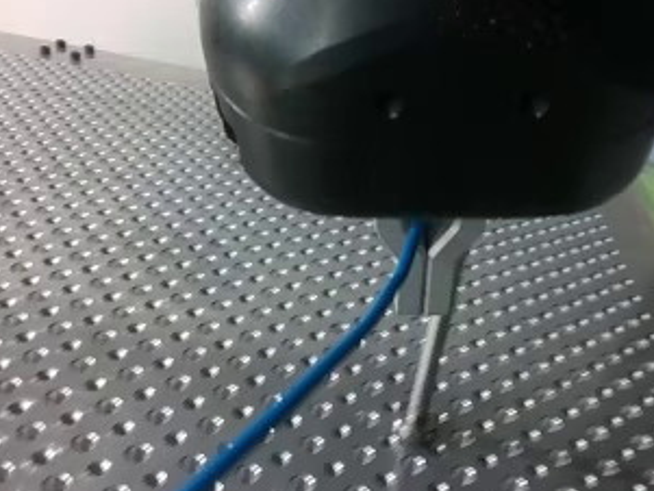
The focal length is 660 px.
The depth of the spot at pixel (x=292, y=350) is 12.2 in.
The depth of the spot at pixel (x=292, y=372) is 11.6 in.
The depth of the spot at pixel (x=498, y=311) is 14.0 in.
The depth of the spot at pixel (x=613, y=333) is 13.8 in.
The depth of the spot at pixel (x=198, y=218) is 16.1 in.
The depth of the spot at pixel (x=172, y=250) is 14.7 in.
